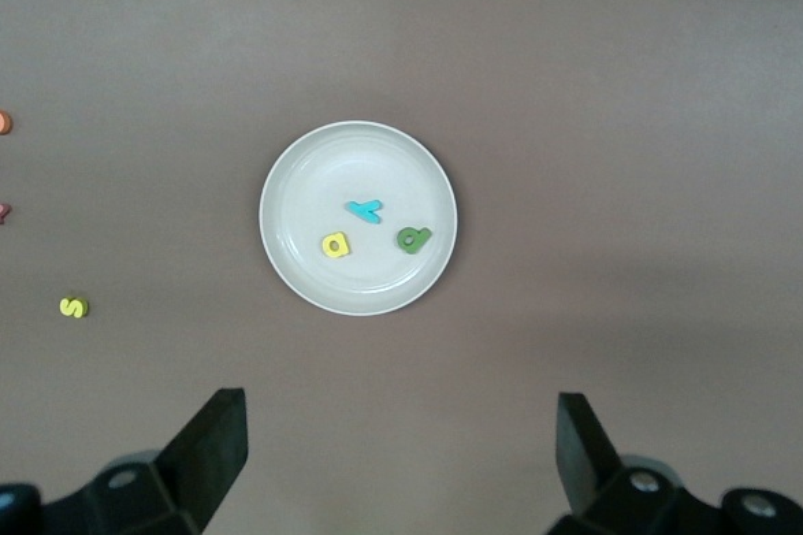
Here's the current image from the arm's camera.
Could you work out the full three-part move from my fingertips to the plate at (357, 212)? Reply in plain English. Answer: Expressed in the hand's own frame, the displacement to the plate at (357, 212) is 7.2 cm left, 1.4 cm up and 38.9 cm forward.
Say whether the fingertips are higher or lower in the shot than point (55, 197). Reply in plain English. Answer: In the shot, the fingertips appear lower than point (55, 197).
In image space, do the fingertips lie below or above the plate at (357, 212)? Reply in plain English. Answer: The fingertips appear below the plate at (357, 212) in the shot.
